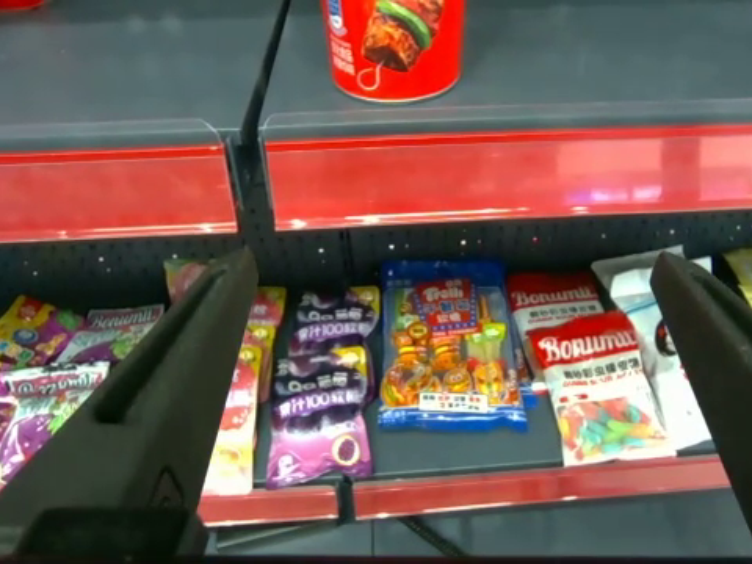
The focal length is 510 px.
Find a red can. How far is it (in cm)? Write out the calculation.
Location: (394, 36)
Edge pixels: (329, 50), (461, 50)
Size in the image = 461 - 329 = 132 px
Physical size ≈ 6.9 cm
Distance = focal length · physical size / size in the image = 510 · 6.9 / 132 = 26.7 cm
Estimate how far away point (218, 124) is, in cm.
26.0
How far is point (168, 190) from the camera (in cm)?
27.2
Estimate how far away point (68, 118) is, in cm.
26.7
